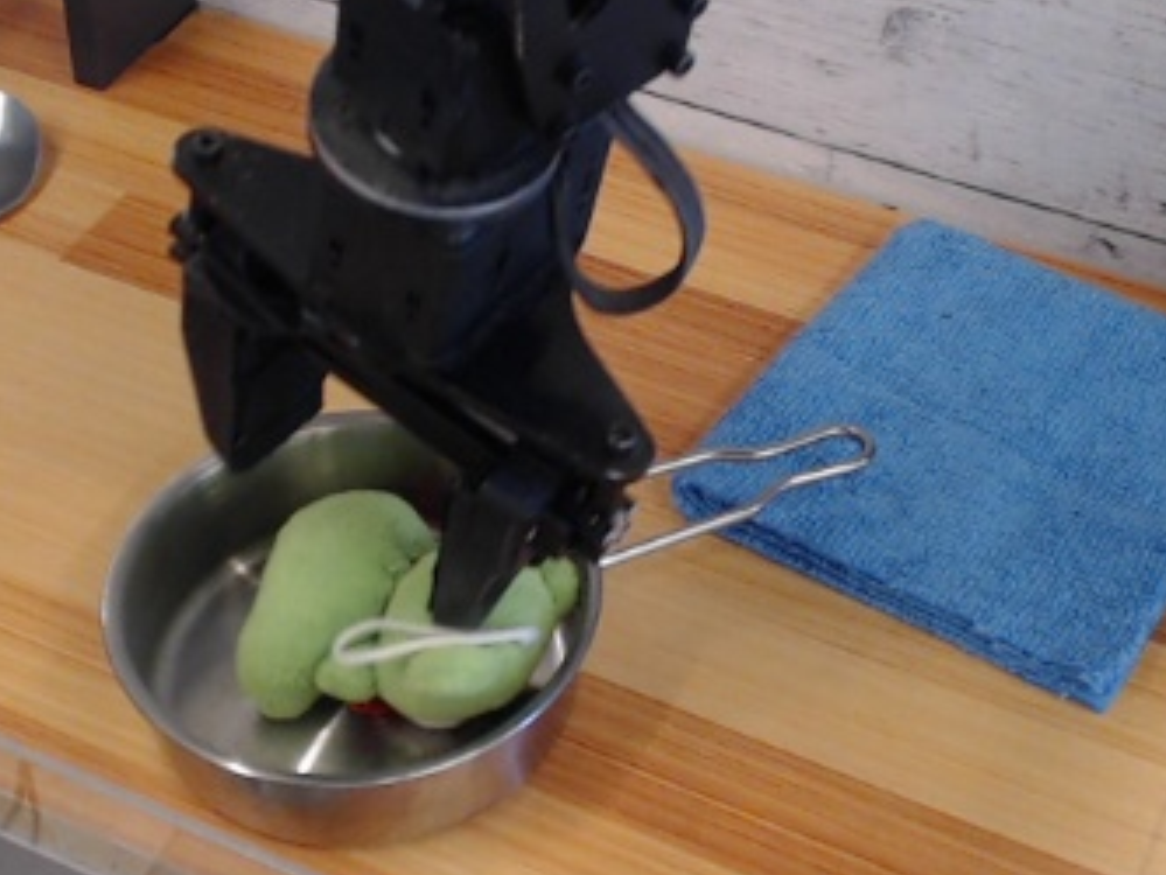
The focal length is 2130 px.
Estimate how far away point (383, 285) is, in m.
0.350
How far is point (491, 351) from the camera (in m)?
0.362
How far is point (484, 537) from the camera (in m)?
0.371
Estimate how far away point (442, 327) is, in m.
0.349
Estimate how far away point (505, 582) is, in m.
0.380
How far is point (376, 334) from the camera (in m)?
0.360
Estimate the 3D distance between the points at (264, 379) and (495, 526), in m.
0.063
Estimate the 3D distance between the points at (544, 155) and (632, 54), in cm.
2.3
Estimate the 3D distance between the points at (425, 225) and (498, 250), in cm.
2.0
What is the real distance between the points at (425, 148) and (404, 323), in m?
0.043
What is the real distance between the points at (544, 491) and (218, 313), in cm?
6.9
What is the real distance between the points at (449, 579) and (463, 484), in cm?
2.9
